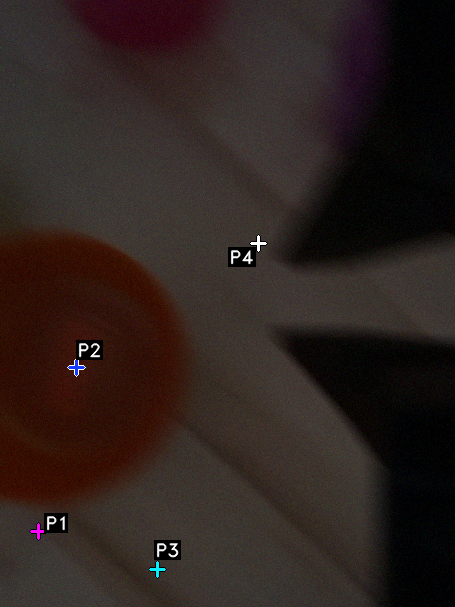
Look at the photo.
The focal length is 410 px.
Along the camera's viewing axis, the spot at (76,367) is 222 mm out.
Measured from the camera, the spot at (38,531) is 211 mm away.
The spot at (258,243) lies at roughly 253 mm from the camera.
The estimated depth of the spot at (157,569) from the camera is 212 mm.
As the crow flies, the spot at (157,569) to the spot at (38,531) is 67 mm.
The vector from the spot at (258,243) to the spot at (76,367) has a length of 128 mm.
